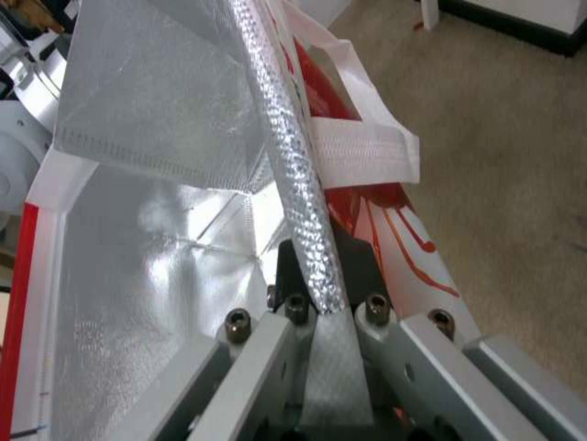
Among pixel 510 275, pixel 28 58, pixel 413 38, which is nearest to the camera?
pixel 28 58

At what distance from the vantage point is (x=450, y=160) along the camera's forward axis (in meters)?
0.853

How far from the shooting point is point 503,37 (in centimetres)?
92.6

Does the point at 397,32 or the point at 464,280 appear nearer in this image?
the point at 464,280

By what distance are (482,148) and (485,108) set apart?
0.373 ft

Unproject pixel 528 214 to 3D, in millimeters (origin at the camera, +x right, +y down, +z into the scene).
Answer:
(565, -16, 708)

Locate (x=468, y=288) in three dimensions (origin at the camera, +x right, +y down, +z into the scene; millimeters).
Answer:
(409, 116, 694)

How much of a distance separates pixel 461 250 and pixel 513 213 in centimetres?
14.0

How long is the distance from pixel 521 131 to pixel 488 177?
0.136 metres

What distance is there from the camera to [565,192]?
2.272 ft

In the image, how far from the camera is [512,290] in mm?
660

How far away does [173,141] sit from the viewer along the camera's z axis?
0.779ft

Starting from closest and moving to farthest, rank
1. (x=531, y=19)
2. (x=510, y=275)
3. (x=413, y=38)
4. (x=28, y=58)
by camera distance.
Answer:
(x=28, y=58) < (x=510, y=275) < (x=531, y=19) < (x=413, y=38)

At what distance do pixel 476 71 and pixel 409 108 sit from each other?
21.0 cm

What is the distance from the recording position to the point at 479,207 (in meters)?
0.765

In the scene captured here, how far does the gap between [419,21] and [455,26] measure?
13.9 cm

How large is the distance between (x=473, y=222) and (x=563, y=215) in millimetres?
179

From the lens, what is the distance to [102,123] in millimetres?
203

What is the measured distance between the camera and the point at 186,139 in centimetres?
24.3

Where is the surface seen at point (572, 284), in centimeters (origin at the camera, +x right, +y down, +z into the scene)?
(58.5, 9.8, 61.9)

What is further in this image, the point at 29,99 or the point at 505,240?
the point at 505,240

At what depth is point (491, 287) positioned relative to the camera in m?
0.678

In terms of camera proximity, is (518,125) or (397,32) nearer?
(518,125)
